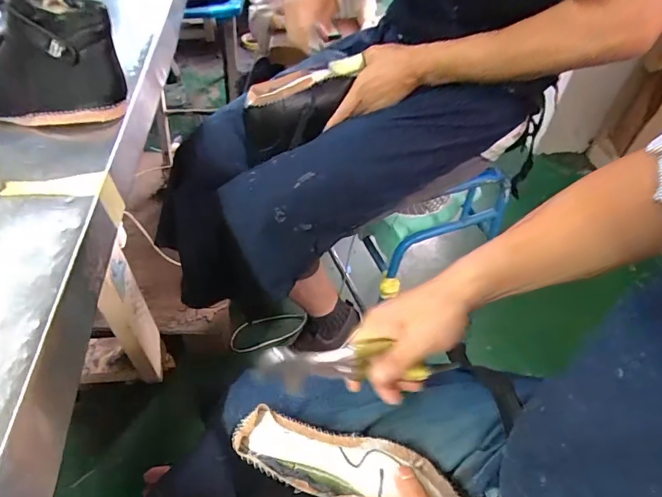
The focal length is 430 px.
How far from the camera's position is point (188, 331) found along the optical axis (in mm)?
989

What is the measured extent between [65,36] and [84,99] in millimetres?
79

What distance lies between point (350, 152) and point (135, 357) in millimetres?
611

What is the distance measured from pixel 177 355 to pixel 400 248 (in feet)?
1.850

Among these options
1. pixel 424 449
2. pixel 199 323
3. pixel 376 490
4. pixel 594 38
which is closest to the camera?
pixel 376 490

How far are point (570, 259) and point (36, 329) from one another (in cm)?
45.5

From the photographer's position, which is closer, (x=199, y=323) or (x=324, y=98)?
(x=324, y=98)

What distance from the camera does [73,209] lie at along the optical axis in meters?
0.422

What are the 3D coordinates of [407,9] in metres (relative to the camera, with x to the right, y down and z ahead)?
(0.103, -0.341, 0.682)

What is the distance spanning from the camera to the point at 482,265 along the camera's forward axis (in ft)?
1.304

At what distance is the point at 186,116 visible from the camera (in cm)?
121.9

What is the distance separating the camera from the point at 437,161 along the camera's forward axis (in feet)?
2.312

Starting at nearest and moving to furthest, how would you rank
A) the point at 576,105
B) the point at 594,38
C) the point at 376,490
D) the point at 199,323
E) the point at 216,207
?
the point at 376,490, the point at 594,38, the point at 216,207, the point at 199,323, the point at 576,105

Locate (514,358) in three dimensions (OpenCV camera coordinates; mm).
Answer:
(426, 265, 1075)

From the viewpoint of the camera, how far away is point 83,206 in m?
0.424

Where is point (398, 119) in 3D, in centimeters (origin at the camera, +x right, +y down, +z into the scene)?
(9.3, -18.5, 67.5)

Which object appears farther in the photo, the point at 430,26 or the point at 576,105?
the point at 576,105

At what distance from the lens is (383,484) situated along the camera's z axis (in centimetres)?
37.0

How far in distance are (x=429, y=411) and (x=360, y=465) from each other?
9.7 centimetres

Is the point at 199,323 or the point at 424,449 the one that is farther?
the point at 199,323

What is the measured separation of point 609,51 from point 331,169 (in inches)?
14.20

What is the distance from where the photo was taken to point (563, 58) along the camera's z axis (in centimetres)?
60.7

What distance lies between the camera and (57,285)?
35.2 cm
